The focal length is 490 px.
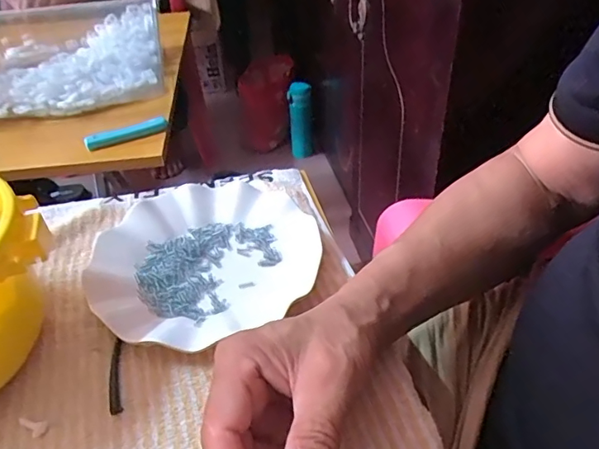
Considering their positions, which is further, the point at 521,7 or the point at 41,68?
the point at 41,68

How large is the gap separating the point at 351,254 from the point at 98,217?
0.756 meters

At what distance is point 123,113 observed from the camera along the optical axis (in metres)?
0.660

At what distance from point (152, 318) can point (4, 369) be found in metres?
0.096

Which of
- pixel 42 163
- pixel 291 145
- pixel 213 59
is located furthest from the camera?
pixel 213 59

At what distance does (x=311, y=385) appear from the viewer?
0.236 meters

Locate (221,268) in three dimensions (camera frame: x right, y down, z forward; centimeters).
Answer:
(-6.4, 3.7, 40.6)

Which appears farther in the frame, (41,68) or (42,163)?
(41,68)

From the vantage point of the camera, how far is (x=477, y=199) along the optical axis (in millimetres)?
373

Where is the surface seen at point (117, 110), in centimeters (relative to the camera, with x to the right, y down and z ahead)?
(-24.5, -15.4, 66.0)

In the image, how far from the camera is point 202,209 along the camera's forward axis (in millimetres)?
458

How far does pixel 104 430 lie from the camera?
304 millimetres

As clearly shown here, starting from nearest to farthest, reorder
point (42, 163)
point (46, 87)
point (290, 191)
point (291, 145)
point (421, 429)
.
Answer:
1. point (421, 429)
2. point (290, 191)
3. point (42, 163)
4. point (46, 87)
5. point (291, 145)

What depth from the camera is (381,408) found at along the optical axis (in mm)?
301

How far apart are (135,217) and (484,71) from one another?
38.4cm

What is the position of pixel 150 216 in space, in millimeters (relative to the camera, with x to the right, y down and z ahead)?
(-132, -7, 435)

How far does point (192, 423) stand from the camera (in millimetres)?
304

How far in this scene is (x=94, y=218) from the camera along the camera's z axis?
0.464 metres

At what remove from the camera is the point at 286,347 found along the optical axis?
0.250 m

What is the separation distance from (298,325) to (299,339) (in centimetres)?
1.1

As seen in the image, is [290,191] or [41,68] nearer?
[290,191]

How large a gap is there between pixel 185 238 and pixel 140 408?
0.157 metres

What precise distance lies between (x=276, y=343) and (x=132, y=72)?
1.854ft
